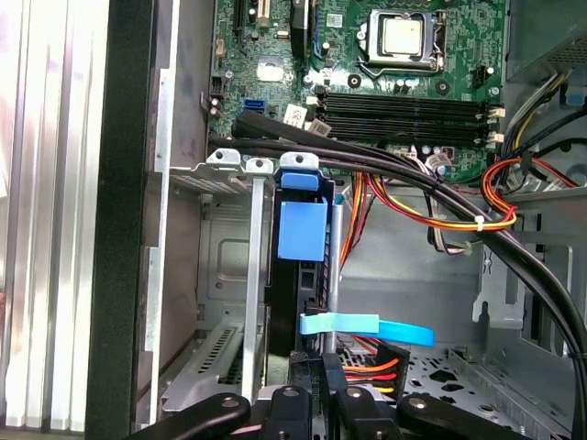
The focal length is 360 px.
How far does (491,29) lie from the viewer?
305 millimetres

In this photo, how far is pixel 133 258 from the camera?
0.146 metres

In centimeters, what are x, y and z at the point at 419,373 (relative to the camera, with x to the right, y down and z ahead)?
(9.6, 11.3, 27.4)

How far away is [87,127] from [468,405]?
0.367 metres

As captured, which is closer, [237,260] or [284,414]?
[284,414]

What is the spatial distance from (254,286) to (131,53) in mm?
111

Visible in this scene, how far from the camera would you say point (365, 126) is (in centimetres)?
29.6

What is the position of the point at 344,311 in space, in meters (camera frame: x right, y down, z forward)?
(0.044, 0.076, 0.318)

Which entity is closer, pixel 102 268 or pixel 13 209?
pixel 102 268

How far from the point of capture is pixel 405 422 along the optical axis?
0.101m

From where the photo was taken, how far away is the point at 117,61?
146 millimetres

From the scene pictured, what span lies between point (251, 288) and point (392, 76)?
23.1cm

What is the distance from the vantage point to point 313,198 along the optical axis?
17.3 centimetres

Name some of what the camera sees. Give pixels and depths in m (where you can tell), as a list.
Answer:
- motherboard (367, 56): 0.301 m
- blue ribbon cable (367, 326)
- disk (299, 284): 0.167 m

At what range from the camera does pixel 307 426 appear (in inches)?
3.62

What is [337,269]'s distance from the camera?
0.177 m

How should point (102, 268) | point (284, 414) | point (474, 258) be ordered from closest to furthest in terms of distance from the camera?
point (284, 414), point (102, 268), point (474, 258)

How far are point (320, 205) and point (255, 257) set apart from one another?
0.038 m
